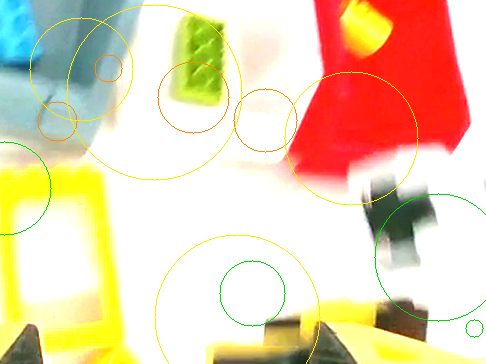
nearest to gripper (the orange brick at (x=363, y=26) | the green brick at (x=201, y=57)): The green brick
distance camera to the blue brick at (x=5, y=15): 362 mm
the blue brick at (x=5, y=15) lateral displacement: Left by 103 mm
